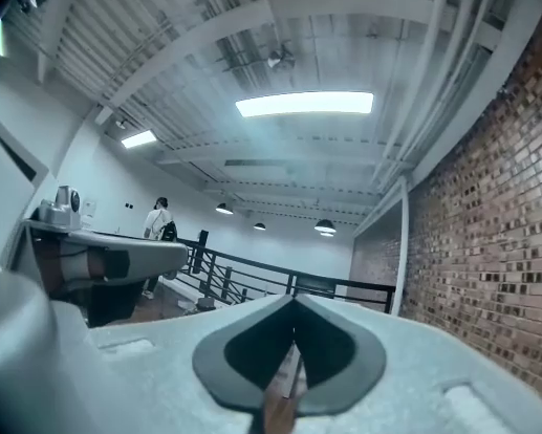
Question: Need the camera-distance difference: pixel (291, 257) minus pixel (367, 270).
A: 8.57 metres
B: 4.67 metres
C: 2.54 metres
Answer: C: 2.54 metres

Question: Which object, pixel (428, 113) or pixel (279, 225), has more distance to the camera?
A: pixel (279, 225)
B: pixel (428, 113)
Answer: A: pixel (279, 225)

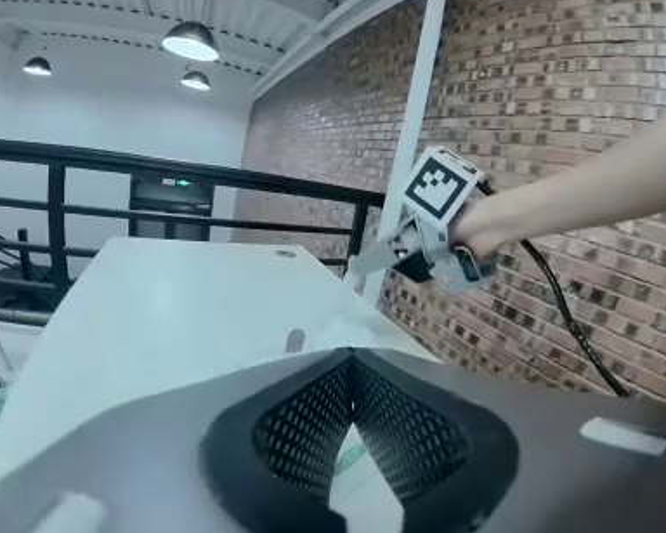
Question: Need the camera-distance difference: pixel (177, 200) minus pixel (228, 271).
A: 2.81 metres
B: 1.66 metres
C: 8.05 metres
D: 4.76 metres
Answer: D: 4.76 metres

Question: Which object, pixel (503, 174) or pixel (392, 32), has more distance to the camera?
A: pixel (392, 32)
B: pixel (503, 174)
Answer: A: pixel (392, 32)

